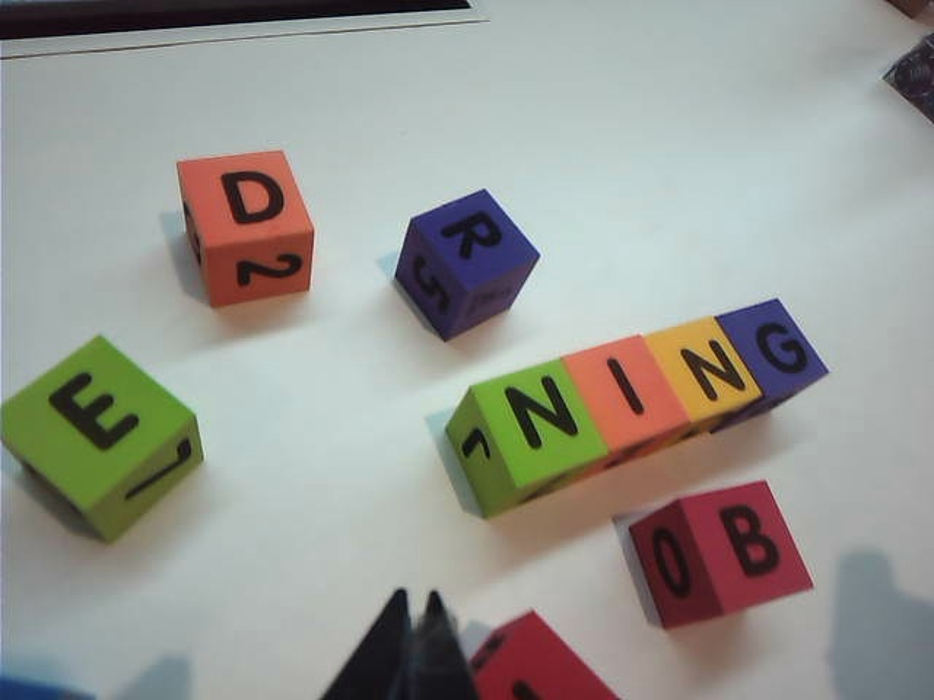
Identify which of the yellow block at x=705, y=371 and the green block at x=95, y=429 is farther from the gripper's fingertips. the yellow block
Horizontally, is the orange block at x=248, y=222 to the left or right of the gripper in the frame? left
To head to the yellow block at x=705, y=371, should the orange block at x=248, y=222 move down or up in the image? down
